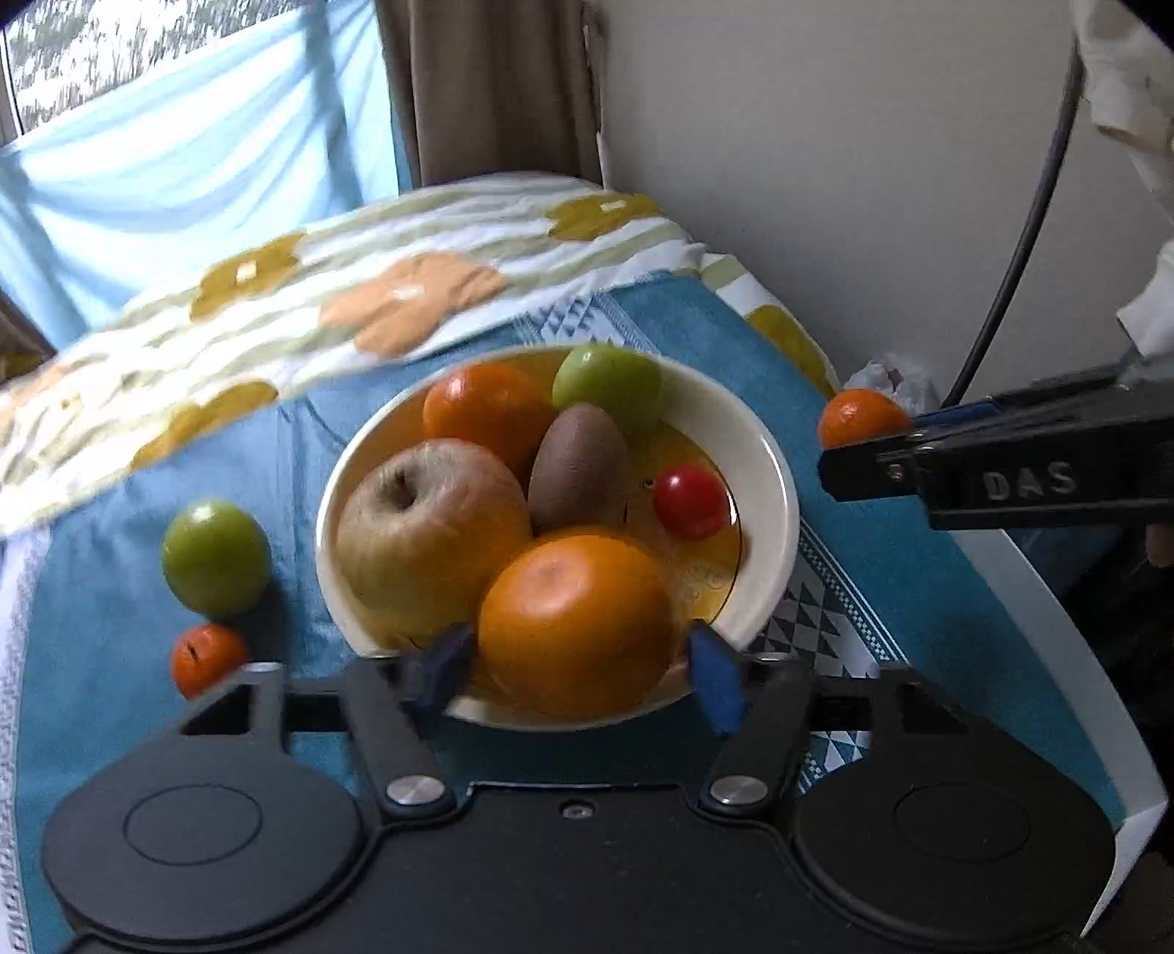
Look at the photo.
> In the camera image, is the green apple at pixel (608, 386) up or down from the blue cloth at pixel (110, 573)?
up
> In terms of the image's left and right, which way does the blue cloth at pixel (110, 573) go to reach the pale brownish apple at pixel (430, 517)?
right
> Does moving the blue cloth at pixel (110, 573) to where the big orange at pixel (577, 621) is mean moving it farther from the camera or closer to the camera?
closer
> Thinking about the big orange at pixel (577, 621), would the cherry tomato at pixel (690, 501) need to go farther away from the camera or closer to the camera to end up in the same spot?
closer
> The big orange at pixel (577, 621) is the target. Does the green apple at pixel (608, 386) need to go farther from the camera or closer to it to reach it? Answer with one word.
closer
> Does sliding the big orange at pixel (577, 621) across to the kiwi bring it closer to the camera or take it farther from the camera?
farther
